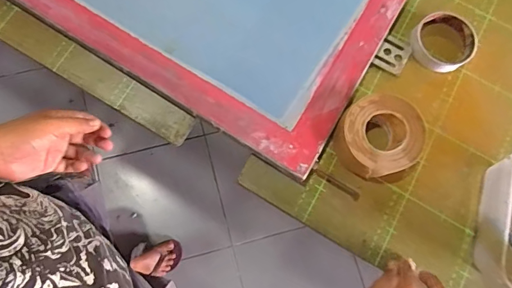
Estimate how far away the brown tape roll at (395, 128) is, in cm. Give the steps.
Edges: (333, 139), (425, 138)
Real size ≈ 11.8 cm
Size in the image = √((425 - 333)² + (139 - 138)²) = 92 px
Focal length ≈ 400 px
Depth = focal length × real size / size in the image = 400 × 11.8 / 92 = 51.3 cm
